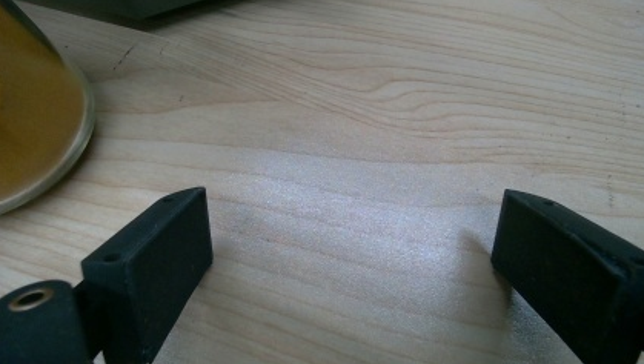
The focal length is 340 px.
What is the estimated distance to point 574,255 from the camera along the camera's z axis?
1.95 inches

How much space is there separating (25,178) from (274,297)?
0.062 m

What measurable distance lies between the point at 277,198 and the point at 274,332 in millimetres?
30

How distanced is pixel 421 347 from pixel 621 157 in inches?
3.00

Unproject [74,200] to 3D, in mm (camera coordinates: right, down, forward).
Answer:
(-61, 5, 82)

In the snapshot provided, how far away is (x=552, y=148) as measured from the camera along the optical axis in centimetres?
9.1

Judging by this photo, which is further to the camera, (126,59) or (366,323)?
(126,59)

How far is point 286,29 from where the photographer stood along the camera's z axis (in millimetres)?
113

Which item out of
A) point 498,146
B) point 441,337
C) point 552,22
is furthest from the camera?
point 552,22

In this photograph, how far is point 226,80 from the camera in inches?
3.99

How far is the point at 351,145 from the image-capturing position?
0.090 meters

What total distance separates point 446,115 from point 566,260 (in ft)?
0.178

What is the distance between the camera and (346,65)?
4.13 inches

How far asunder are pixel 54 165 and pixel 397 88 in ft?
0.300

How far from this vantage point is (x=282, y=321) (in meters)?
0.069

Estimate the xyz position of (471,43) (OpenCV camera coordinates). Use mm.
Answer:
(50, -46, 111)

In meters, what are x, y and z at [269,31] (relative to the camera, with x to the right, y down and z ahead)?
(-0.018, -0.051, 0.112)

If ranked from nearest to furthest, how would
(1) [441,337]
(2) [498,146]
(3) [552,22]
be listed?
(1) [441,337], (2) [498,146], (3) [552,22]

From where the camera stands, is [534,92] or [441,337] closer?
[441,337]

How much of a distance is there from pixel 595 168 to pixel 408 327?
67mm

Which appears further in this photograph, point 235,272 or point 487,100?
point 487,100

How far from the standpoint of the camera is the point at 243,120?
3.70 inches

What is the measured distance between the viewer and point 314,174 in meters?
0.086
